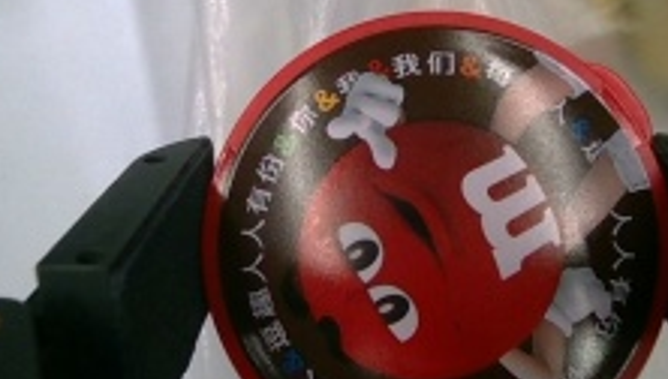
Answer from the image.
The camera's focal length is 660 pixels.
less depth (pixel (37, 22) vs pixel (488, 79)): Pixel (488, 79).
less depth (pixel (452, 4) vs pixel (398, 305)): Pixel (398, 305).
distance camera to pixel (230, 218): 0.083 m.
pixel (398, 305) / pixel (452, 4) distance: 0.164 m.
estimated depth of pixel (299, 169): 0.081 m.
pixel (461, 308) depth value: 0.081 m.
